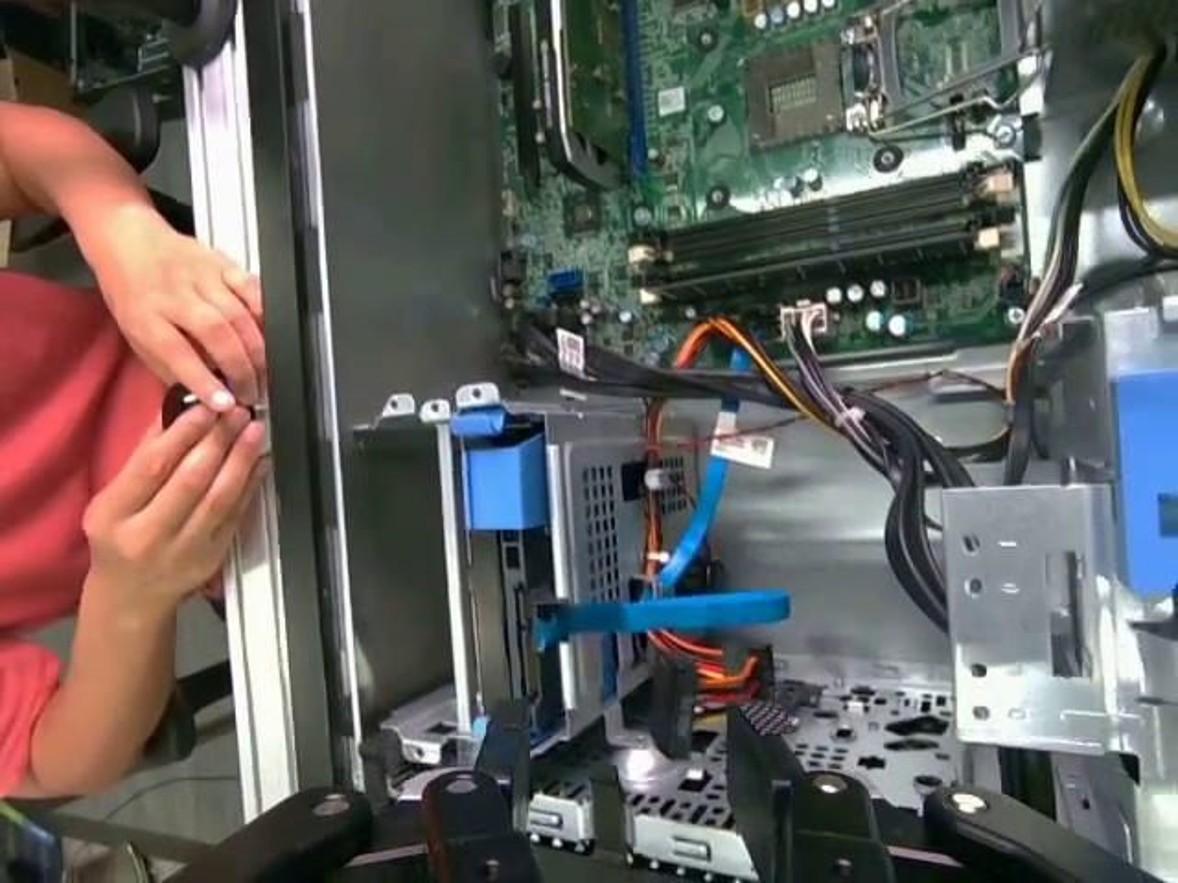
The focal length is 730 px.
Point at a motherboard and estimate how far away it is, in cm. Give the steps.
Position in the image: (759, 164)
Opposite edges: (503, 182), (1018, 182)
Span in the image = 1018 - 503 = 515 px
Actual span ~ 24.7 cm
Depth = focal length * actual span / span in the image = 730 * 24.7 / 515 = 35.0 cm
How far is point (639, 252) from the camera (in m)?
0.343
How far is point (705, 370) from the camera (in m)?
0.296
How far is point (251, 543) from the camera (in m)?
0.539
